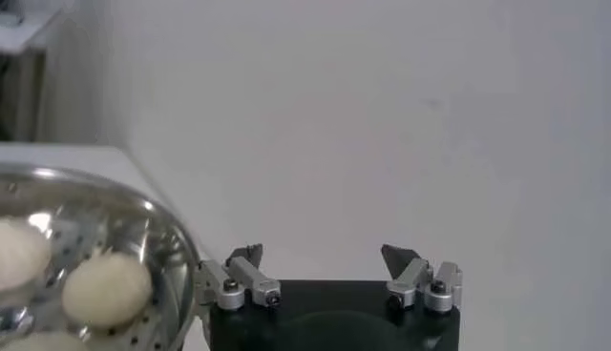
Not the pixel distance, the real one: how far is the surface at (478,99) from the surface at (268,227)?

Roughly 37.6 cm

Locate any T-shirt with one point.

Not in this picture

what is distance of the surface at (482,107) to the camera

Roughly 32.4 cm

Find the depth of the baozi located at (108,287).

Roughly 31.6 cm

